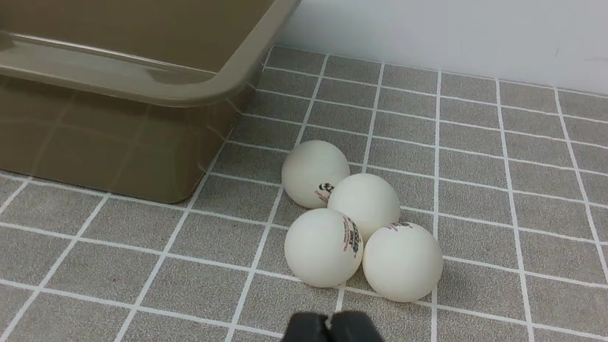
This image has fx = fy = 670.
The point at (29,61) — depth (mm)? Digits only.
324

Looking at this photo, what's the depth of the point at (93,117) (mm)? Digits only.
342

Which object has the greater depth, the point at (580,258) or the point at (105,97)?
point at (580,258)

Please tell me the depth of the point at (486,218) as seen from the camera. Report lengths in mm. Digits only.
407

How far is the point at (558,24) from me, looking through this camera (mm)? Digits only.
538

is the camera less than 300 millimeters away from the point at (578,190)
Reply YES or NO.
NO

